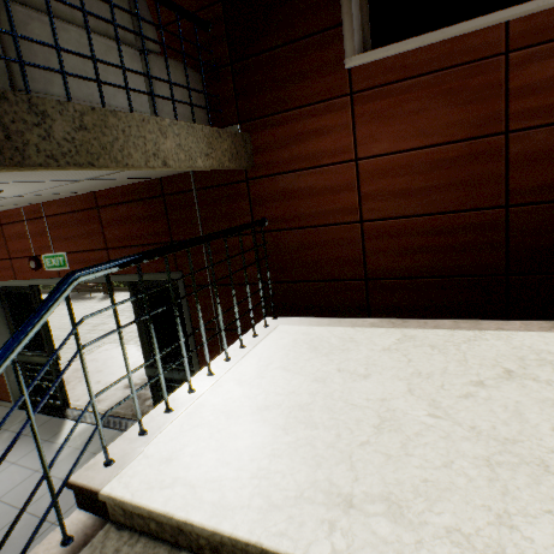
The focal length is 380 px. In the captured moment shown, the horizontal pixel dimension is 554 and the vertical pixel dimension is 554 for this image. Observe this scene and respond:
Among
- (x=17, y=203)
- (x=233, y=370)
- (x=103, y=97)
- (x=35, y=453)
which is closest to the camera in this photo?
(x=103, y=97)

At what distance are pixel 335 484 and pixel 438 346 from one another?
152 cm

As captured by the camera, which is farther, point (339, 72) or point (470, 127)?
point (339, 72)

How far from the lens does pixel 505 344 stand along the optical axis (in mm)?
2721

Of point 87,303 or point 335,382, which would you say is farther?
point 87,303

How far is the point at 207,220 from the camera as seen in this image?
12.7 feet

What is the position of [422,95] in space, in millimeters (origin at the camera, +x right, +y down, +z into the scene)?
(1038, -1317, 2964)

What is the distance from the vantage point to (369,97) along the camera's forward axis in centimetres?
309

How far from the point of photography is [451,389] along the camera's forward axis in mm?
2226

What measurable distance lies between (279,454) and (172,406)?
0.84m

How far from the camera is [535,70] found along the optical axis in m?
2.71

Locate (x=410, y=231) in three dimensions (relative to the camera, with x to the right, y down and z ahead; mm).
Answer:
(1044, -360, 3215)

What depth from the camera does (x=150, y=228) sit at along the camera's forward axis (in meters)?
4.18

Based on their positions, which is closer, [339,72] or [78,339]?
[78,339]

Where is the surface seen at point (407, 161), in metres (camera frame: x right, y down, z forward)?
(0.99, -0.88, 3.10)

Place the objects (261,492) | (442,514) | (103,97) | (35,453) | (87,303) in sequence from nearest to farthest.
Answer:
1. (442,514)
2. (261,492)
3. (103,97)
4. (35,453)
5. (87,303)

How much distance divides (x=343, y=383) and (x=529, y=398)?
0.92m

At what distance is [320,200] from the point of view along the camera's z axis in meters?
3.42

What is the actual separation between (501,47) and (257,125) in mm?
1800

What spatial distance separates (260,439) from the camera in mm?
1930

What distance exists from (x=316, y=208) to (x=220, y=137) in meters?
1.02

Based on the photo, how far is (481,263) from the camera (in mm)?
3092

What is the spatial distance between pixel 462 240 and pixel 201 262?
239 centimetres
